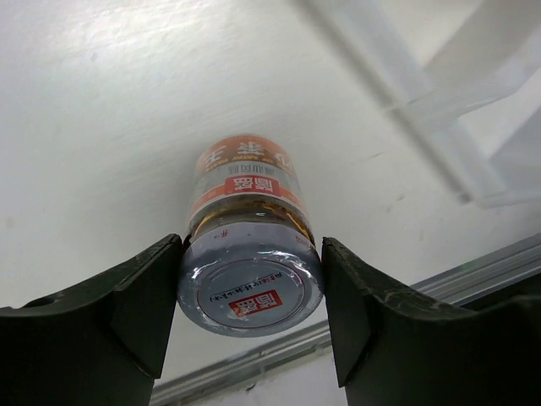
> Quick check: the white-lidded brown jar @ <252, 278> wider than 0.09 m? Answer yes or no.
No
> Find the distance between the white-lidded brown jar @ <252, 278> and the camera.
12.4 cm
